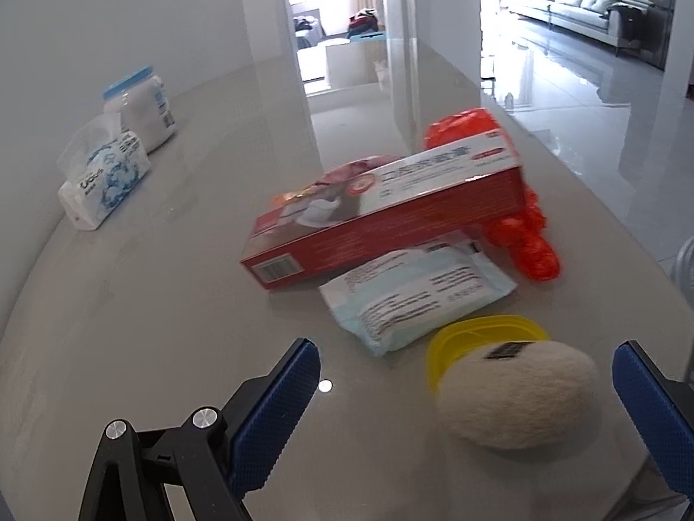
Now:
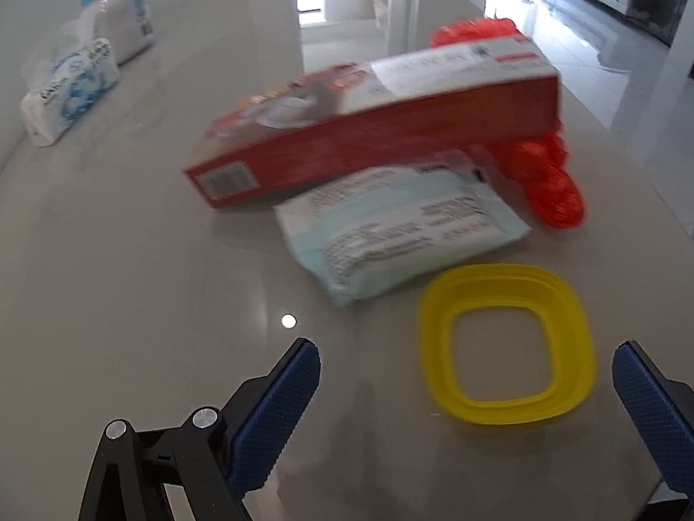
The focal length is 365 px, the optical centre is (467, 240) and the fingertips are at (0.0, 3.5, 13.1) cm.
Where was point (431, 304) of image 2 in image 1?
[437, 352]
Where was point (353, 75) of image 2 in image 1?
[366, 178]
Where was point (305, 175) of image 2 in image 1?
[339, 261]
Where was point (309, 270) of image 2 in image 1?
[351, 332]
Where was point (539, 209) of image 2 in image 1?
[523, 268]
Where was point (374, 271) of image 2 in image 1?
[399, 329]
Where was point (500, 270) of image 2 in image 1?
[491, 320]
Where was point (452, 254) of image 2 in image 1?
[457, 311]
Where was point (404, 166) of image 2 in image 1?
[414, 248]
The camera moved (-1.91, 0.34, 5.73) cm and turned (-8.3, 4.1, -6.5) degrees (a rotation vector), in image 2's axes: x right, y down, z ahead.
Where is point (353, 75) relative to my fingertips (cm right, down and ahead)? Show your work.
Match in image 1: (366, 178)
Lens distortion: too large to triangulate
Depth by eye ≈ 18.2 cm
Right of the camera ≈ -6.4 cm
Down from the camera ≈ -9.2 cm
Offset = (right, down, depth) − fingertips = (-6.4, -9.2, 18.2) − (0.0, 3.5, 13.1) = (-6.4, -12.7, 5.1) cm
Between the fingers? no
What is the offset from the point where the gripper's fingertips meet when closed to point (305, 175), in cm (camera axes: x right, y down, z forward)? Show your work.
Match in image 1: (339, 261)
Lens distortion: too large to triangulate
Depth by eye ≈ 18.4 cm
Right of the camera ≈ -8.9 cm
Down from the camera ≈ -3.5 cm
Offset = (right, down, depth) − fingertips = (-8.9, -3.5, 18.4) − (0.0, 3.5, 13.1) = (-8.9, -7.0, 5.3) cm
Between the fingers? no
